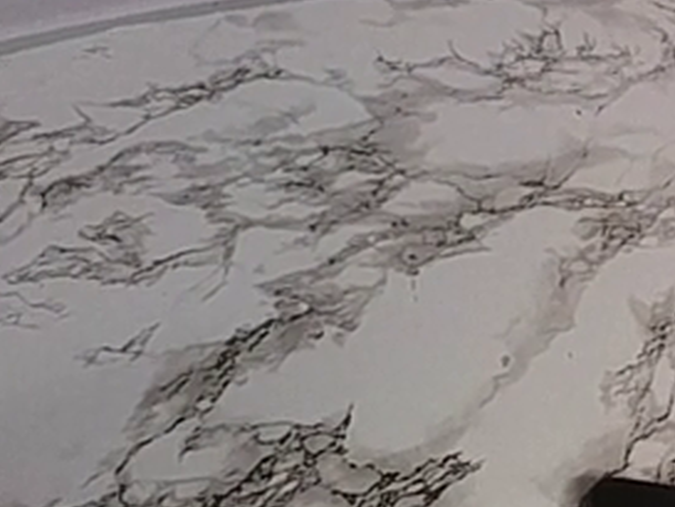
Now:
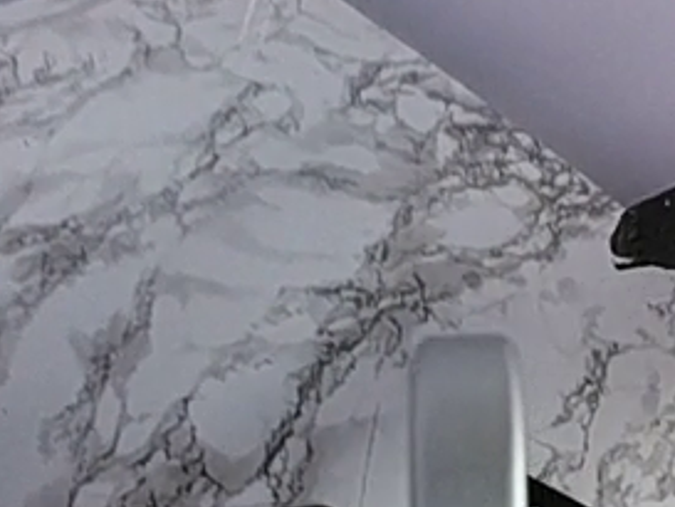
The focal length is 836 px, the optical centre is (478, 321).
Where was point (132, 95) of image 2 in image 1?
[668, 91]
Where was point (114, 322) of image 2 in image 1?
[669, 298]
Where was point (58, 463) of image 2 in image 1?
[617, 415]
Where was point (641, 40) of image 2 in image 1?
out of view
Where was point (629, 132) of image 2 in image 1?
out of view
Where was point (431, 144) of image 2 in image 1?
out of view
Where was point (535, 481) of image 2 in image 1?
out of view
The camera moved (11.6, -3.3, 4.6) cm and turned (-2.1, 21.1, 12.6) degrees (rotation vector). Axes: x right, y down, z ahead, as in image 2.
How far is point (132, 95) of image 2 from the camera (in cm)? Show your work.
Match in image 1: (668, 91)
Lens distortion: too large to triangulate
Estimated depth ≈ 50.9 cm
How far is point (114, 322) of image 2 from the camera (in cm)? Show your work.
Match in image 1: (669, 298)
Lens distortion: too large to triangulate
Estimated depth ≈ 39.5 cm
